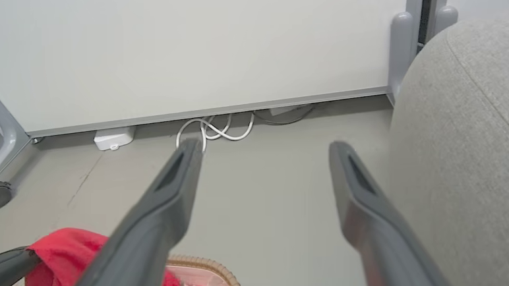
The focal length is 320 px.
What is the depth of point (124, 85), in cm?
72.3
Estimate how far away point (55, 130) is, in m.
0.819
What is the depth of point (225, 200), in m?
0.639
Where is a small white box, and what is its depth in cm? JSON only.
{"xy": [110, 137], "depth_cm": 82.8}
